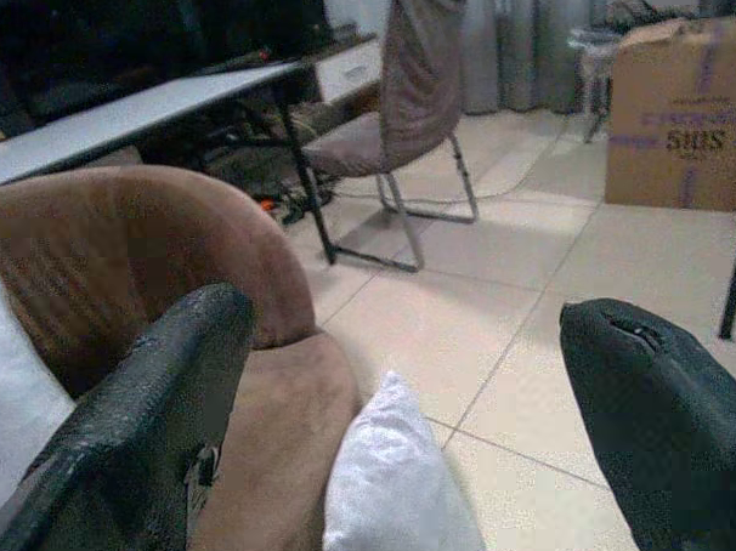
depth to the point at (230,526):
0.573 meters
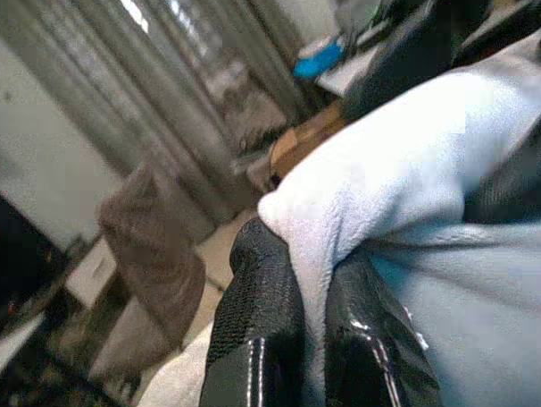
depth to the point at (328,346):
0.064 meters
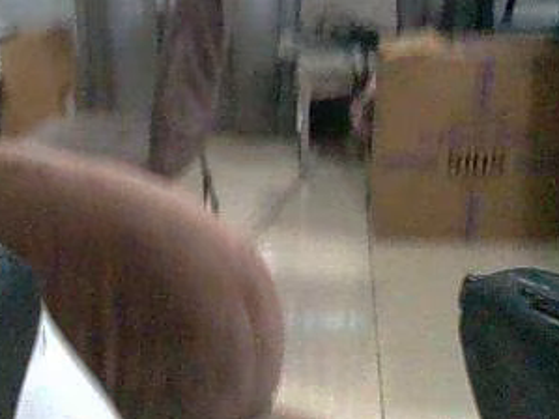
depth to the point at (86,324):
0.721 meters
